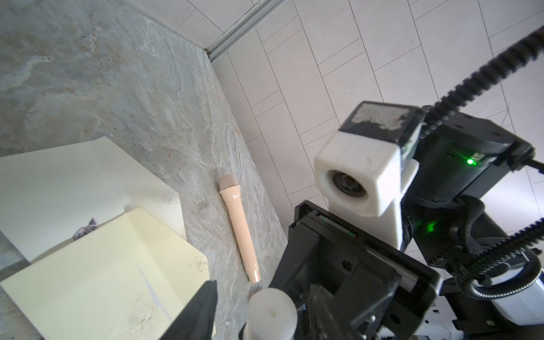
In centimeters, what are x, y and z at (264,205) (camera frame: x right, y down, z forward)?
(0.6, 7.5, 62.9)

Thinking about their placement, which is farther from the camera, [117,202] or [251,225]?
[251,225]

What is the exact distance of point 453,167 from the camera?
12.9cm

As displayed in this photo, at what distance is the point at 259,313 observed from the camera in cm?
7.5

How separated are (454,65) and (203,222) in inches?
28.63

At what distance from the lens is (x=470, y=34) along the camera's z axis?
0.47m

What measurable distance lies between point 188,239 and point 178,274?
61 millimetres

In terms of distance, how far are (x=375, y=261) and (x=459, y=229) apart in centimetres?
10.7

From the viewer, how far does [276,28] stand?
608 millimetres

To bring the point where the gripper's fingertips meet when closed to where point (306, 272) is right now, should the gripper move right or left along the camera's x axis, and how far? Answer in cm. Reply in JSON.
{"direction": "right", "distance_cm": 3.1}

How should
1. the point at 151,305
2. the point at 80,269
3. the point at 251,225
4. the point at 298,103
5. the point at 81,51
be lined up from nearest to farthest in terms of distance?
the point at 80,269 < the point at 151,305 < the point at 81,51 < the point at 251,225 < the point at 298,103

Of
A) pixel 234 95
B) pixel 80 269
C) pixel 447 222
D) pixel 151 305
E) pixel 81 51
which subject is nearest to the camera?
pixel 447 222

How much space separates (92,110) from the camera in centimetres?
26.4

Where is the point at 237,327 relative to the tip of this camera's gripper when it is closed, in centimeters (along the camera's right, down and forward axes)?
(-4.6, 20.6, 26.4)

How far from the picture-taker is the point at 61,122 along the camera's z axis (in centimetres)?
22.9

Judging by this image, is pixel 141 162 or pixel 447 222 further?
pixel 141 162

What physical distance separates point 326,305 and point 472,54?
736mm

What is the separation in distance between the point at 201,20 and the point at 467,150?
26.46 inches

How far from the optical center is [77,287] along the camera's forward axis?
0.19 metres

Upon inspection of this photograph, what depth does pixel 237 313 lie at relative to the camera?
0.37 meters

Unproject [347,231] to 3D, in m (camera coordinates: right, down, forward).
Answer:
(0.060, 0.034, 0.135)

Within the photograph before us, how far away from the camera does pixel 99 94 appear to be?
0.28 m

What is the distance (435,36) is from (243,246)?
0.70m

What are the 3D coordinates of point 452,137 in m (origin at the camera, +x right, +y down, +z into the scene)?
(0.125, -0.027, 0.125)

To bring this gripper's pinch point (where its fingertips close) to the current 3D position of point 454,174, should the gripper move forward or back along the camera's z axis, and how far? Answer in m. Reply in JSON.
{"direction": "forward", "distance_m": 0.037}

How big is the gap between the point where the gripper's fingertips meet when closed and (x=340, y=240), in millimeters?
66

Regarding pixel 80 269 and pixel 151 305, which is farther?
pixel 151 305
